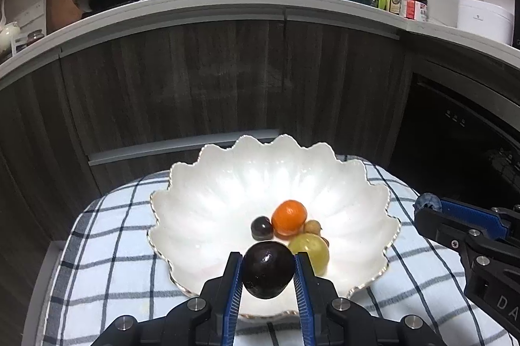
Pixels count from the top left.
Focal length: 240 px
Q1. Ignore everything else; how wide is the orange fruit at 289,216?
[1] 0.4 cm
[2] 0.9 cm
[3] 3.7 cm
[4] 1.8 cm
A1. 3

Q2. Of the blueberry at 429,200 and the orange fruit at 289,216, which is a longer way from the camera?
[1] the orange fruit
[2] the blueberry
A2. 1

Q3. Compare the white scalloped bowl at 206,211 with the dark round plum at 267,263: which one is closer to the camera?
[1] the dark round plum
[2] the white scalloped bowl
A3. 1

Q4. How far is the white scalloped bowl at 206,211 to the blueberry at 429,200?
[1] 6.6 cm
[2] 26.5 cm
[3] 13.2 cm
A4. 2

